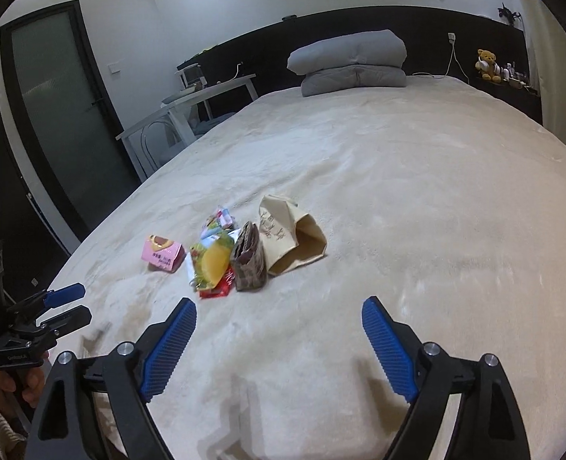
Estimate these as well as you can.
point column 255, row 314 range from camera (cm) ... 20.9
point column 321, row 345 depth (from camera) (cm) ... 16.9
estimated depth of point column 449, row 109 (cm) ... 53.4
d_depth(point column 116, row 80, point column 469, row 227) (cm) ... 92.3
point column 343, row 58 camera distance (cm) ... 101.0
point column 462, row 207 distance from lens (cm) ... 23.1
